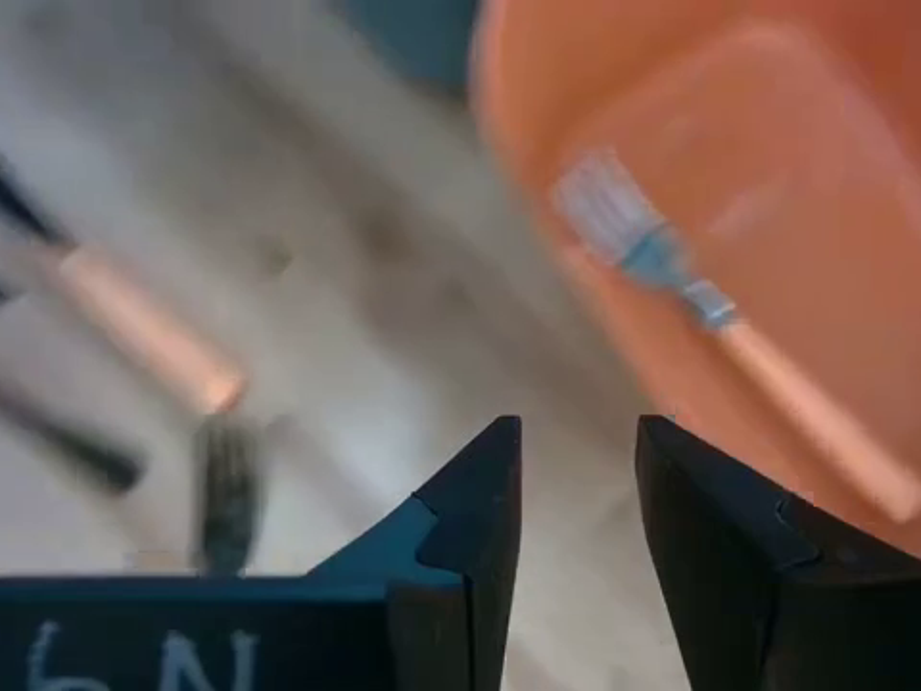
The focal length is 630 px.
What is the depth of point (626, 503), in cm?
26.9
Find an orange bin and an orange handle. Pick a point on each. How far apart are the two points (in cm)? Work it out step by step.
Orange bin: pixel (885, 150), depth ≈ 27.8 cm
Orange handle: pixel (872, 469), depth ≈ 26.2 cm
Difference in the image plane ≈ 13.9 cm
Depth difference = 27.8 − 26.2 = 1.6 cm
Total distance = √(difference in the image plane² + depth difference²) = √(13.9² + 1.6²) = 14.0 cm
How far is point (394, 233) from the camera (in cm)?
27.4
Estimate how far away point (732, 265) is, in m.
0.273
